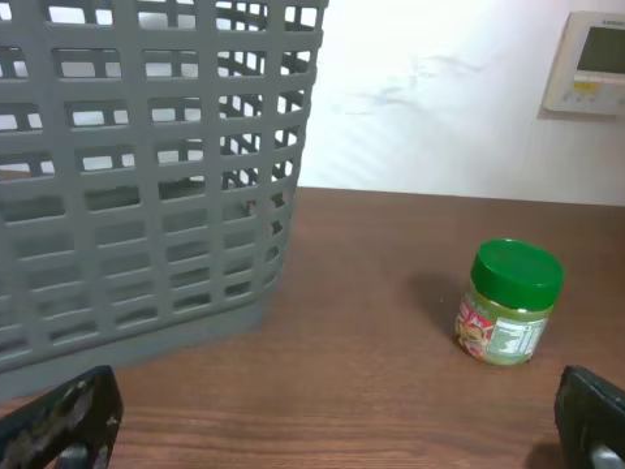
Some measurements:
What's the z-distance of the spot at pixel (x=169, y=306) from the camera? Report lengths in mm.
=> 300
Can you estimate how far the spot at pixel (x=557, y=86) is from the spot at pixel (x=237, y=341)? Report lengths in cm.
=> 52.6
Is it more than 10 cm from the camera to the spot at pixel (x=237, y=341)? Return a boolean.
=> True
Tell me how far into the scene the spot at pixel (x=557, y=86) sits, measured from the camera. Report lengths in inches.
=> 21.5
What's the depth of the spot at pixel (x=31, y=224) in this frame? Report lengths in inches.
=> 8.8
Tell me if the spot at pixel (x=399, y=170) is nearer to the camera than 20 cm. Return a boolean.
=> False
